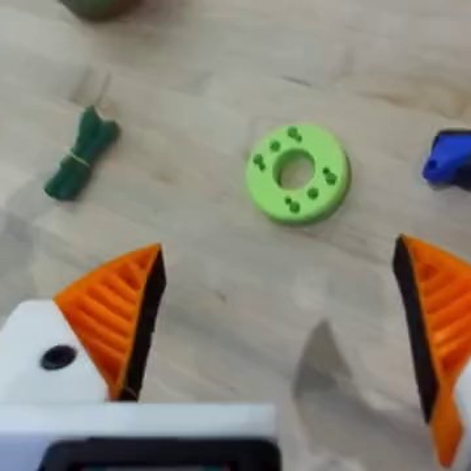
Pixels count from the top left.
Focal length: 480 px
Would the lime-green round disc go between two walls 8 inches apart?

yes

